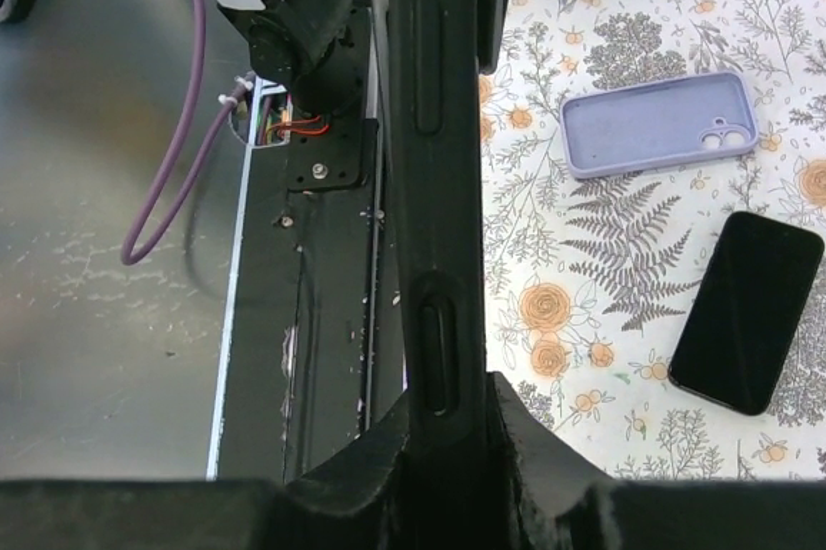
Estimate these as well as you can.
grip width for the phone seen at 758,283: 7.1 centimetres
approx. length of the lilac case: 15.3 centimetres
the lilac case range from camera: 46.0 centimetres
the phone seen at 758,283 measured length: 14.5 centimetres
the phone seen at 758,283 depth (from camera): 41.1 centimetres
